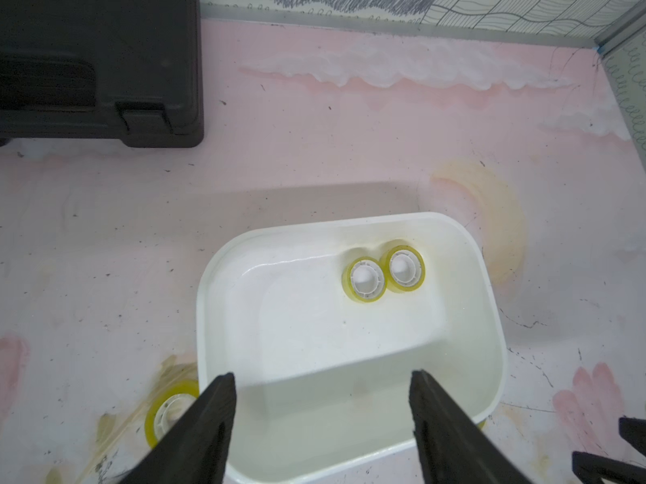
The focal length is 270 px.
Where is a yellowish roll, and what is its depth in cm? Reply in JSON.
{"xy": [401, 261], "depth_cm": 29.6}
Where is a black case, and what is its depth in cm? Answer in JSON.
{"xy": [51, 67], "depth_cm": 21.3}
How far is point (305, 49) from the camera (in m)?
0.336
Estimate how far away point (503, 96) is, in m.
0.395
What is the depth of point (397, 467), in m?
0.253
